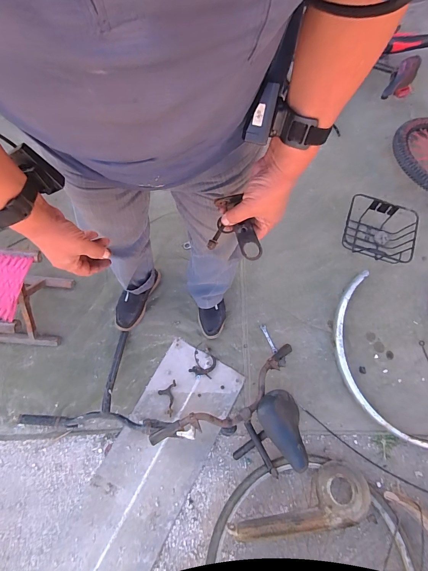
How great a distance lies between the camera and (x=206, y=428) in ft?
3.297

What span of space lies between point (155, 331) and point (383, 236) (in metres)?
0.997

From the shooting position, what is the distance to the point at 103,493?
0.931 metres

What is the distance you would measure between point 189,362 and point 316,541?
640mm

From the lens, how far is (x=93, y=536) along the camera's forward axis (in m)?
0.886

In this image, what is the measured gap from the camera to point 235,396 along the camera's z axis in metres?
1.023

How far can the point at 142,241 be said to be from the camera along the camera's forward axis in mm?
826

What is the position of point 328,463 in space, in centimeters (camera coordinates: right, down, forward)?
(36.5, 56.7, 94.2)

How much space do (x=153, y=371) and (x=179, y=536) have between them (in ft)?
1.613

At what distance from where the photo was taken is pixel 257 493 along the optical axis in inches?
37.22

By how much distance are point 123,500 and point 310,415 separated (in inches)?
25.93

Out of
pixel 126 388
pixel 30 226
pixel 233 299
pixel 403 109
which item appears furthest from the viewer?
pixel 403 109

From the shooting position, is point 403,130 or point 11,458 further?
point 403,130

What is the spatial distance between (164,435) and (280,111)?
871mm

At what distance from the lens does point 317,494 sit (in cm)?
89.6

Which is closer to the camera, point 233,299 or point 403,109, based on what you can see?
point 233,299

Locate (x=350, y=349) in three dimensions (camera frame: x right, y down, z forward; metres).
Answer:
(0.489, 0.229, 1.058)

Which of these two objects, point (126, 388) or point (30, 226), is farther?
point (126, 388)

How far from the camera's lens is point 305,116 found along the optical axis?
0.344m

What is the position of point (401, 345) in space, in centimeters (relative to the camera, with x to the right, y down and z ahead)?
(67.7, 21.5, 106.5)

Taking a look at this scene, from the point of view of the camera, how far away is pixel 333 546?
85.8cm

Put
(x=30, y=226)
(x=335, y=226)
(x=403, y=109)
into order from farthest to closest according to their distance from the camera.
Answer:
(x=403, y=109), (x=335, y=226), (x=30, y=226)

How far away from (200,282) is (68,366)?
1.879ft
